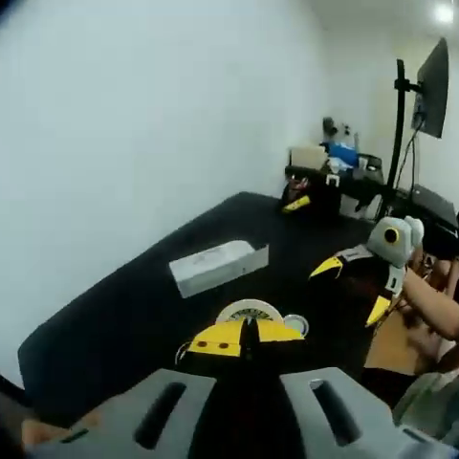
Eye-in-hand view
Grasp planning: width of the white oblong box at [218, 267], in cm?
That'd be about 9.5 cm.
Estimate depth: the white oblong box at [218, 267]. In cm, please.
45.6 cm or so.
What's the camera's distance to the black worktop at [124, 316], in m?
The camera is 0.400 m from the black worktop at [124, 316].
